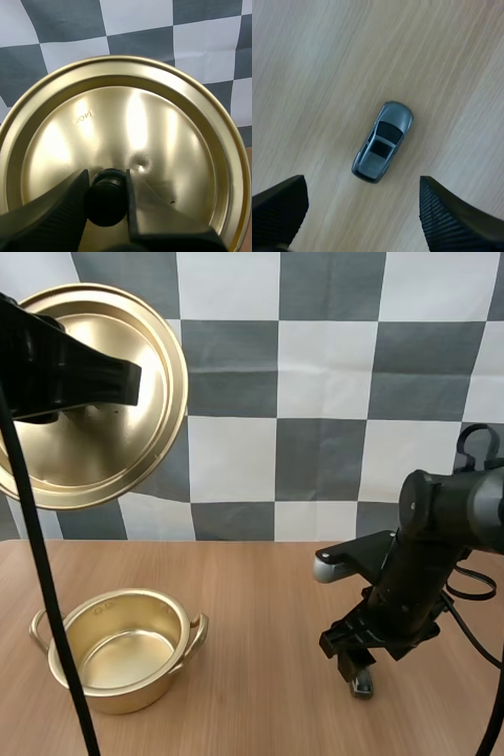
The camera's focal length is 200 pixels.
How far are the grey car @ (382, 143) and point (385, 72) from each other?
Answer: 2.3 inches
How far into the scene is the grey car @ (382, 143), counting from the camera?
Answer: 6.1 inches
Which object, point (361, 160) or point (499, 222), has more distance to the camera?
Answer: point (361, 160)
